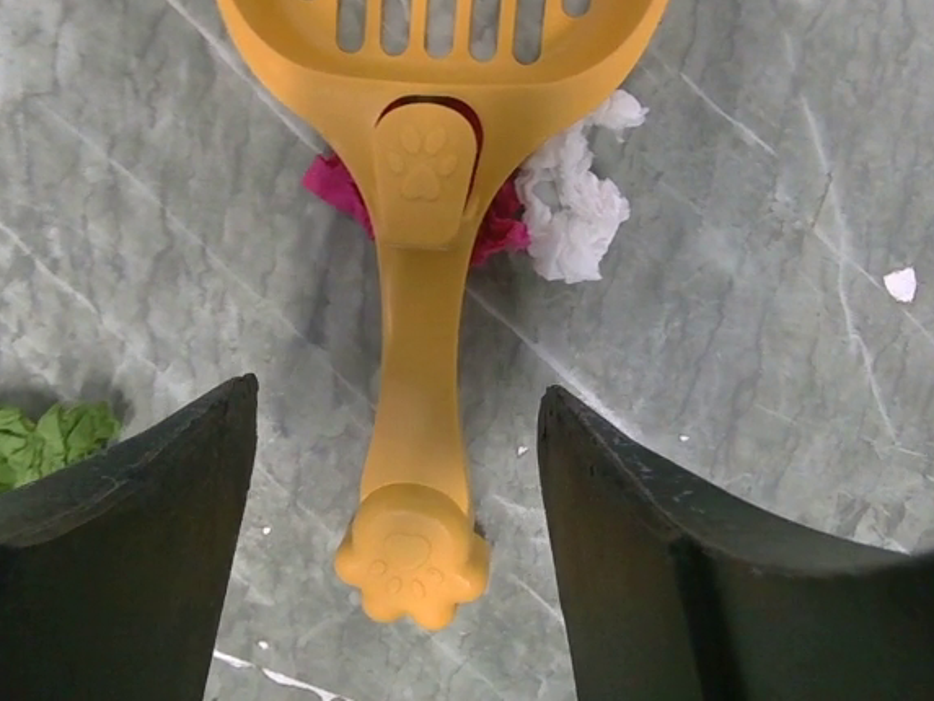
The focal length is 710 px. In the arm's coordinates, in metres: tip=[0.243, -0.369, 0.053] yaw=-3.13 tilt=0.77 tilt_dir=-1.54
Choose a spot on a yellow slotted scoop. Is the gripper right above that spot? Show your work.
Yellow slotted scoop: pixel (434, 118)
Where the gripper would land: (401, 378)
Offset right in the image ≈ 0.008 m
Offset up in the image ≈ 0.056 m
Image right, in the arm's axes = (cos(yaw), sin(yaw)) = (cos(-3.13), sin(-3.13)) = (-1.000, -0.012)
Image up, in the arm's axes = (-sin(yaw), cos(yaw)) = (0.012, -1.000)
Move = offset right × image right + offset up × image up = 0.008 × (-1.000, -0.012) + 0.056 × (0.012, -1.000) = (-0.007, -0.056) m
Goal = tip + move = (0.243, -0.369) + (-0.007, -0.056) = (0.236, -0.425) m
Length of the move = √((-0.007)² + (-0.056)²) = 0.056 m
Lined up (within 0.02 m)? 0.056 ≥ 0.02, so no
